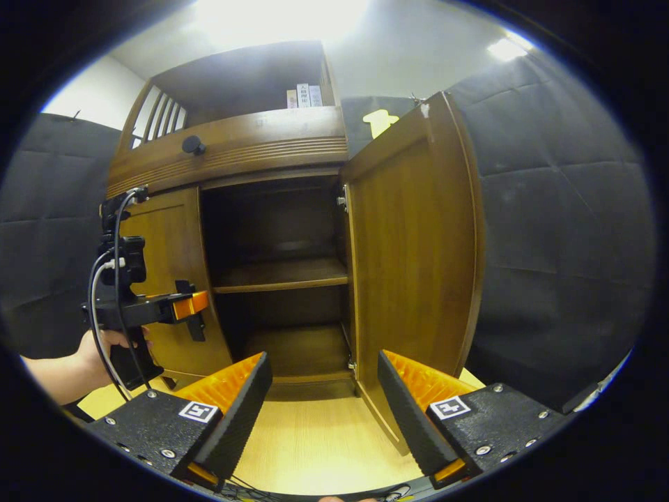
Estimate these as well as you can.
Roughly how far is the spot at pixel 383,336 from the spot at pixel 182,203 in the actual scene? I need it in centimeters. Leave out the unit. -> 40.5
Checking: how far is the spot at pixel 419,151 from my camera right now? I need it in centimeters. Leave out the unit. -> 13.5
is the spot at pixel 299,203 more distant from the lens than the spot at pixel 182,203
True or false? -> true
How far is the spot at pixel 458,231 from where the picture was taken? I need it in centimeters. Leave out the unit. -> 11.6
